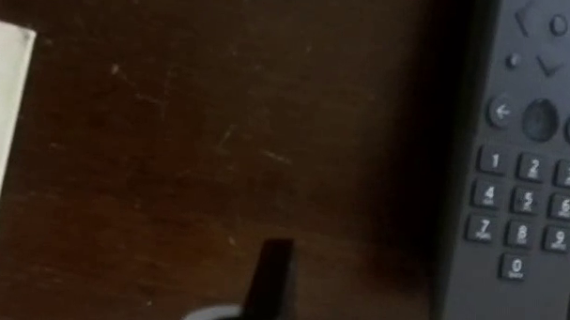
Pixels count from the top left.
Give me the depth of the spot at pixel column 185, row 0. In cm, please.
18.1 centimeters.

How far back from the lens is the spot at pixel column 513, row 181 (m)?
0.186 meters.

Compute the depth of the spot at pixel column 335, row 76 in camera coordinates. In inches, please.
7.7 inches.

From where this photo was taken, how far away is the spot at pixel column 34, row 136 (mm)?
174 millimeters.

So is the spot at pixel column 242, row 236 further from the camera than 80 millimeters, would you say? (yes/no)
Yes.

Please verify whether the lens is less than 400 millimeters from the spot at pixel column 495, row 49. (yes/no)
Yes.

